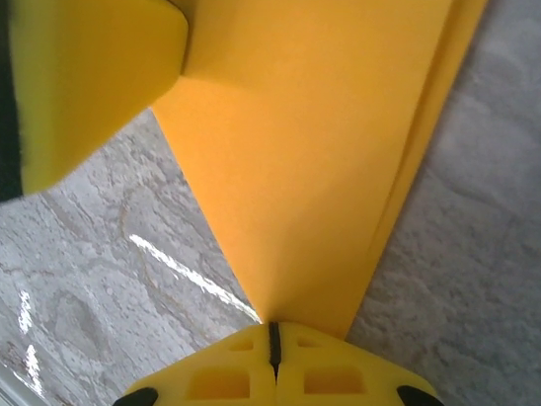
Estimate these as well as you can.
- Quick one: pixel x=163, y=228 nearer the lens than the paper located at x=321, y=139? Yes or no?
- No.
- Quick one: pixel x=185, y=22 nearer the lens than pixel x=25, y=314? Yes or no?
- Yes.
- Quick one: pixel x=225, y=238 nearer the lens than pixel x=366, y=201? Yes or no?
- No.
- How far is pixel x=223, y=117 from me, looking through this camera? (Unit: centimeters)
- About 8.1 cm.
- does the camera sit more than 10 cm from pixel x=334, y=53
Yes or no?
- No.
